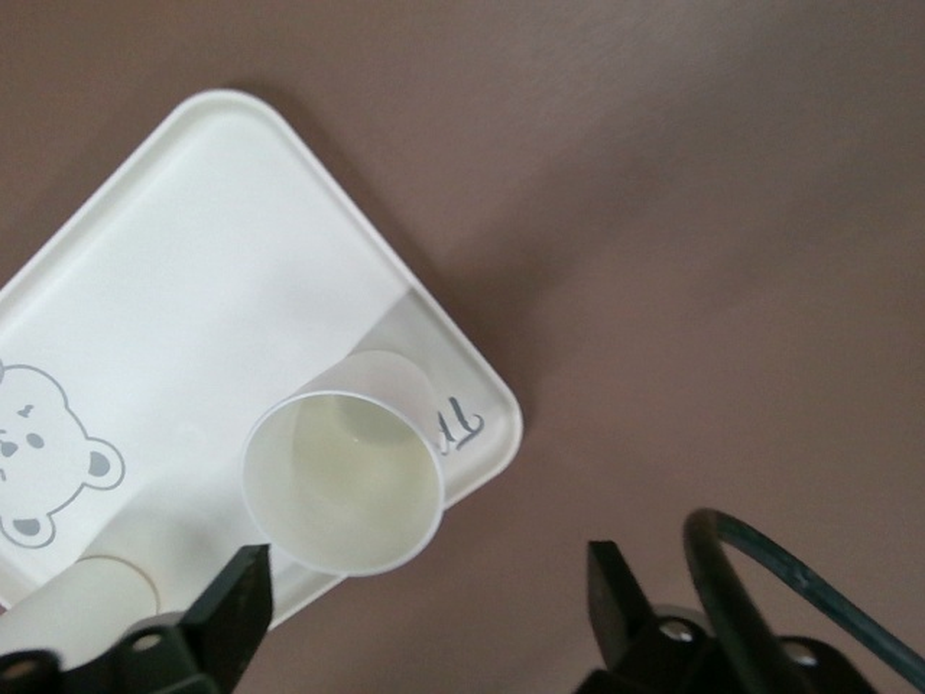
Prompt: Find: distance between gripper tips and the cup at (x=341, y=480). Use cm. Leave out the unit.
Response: 10.5

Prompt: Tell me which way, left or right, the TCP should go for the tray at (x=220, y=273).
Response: left

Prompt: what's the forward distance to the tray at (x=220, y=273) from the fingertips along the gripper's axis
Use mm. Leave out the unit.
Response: 112

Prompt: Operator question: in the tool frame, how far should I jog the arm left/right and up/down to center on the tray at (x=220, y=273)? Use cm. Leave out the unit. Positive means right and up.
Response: (-10.5, 8.3)

